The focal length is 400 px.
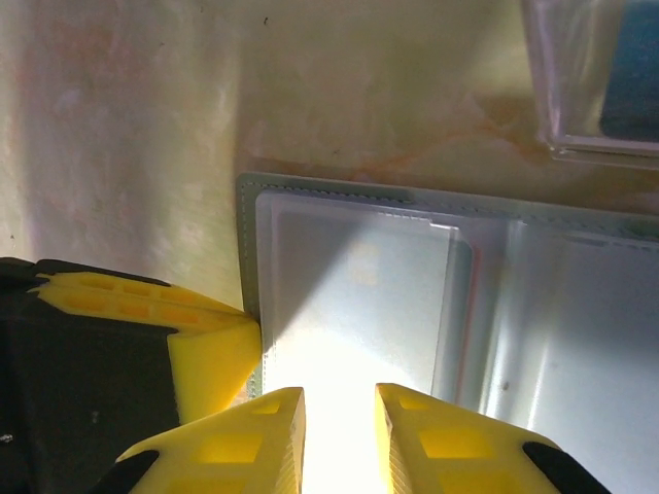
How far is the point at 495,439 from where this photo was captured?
65 millimetres

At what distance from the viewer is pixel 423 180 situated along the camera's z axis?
0.098 m

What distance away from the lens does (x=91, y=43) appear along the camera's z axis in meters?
0.168

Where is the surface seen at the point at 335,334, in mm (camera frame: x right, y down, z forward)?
(1, 25, 114)

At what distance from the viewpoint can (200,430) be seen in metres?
0.070

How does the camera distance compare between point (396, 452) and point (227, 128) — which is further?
point (227, 128)

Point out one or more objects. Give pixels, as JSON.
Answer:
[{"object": "clear sleeves", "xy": [360, 278]}]

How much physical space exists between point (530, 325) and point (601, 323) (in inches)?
0.49

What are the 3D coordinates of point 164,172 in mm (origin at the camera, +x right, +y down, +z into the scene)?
(-67, -30, 158)

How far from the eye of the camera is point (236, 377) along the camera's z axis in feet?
0.401

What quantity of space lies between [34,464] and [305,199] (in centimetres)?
9.0

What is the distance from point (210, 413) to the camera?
0.111 metres

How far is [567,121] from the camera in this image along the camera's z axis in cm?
7.8

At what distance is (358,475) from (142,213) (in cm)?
13.5

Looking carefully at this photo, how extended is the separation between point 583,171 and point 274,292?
0.289ft

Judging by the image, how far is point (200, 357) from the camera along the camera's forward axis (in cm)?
10.6

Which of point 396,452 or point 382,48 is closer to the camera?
point 396,452
